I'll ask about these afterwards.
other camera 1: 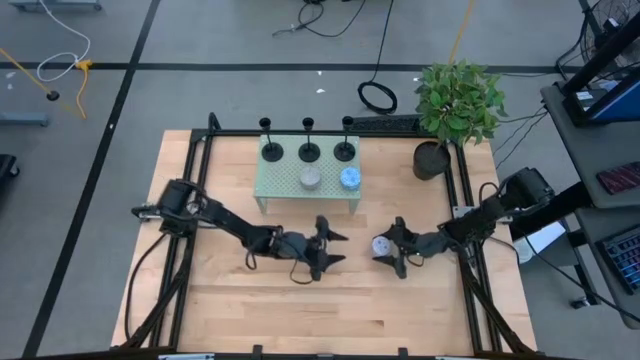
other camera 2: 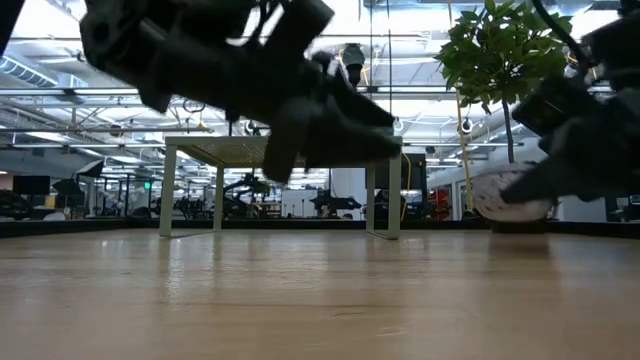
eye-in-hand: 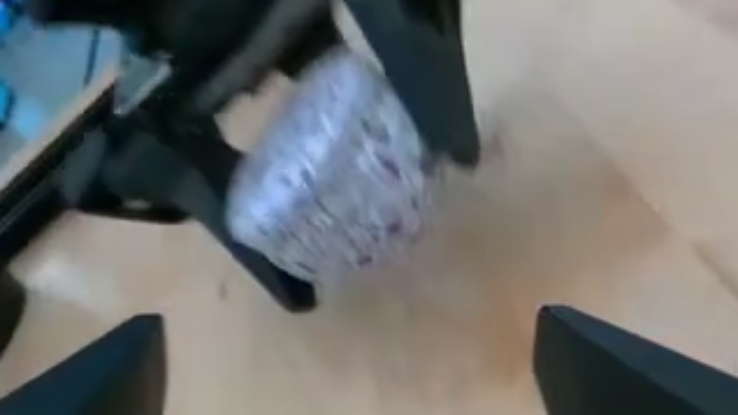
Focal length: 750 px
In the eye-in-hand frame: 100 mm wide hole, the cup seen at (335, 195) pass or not Yes.
